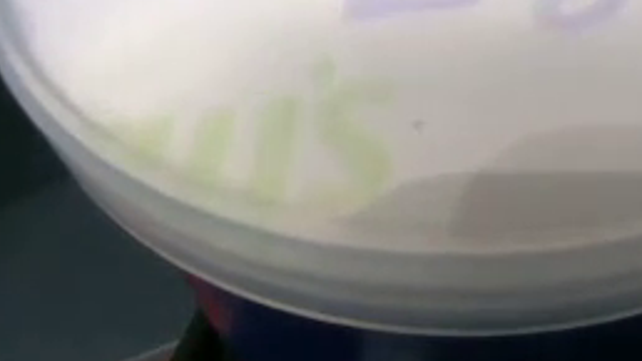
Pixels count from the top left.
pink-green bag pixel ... No pink-green bag in this image.
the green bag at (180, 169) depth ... Not in the image.
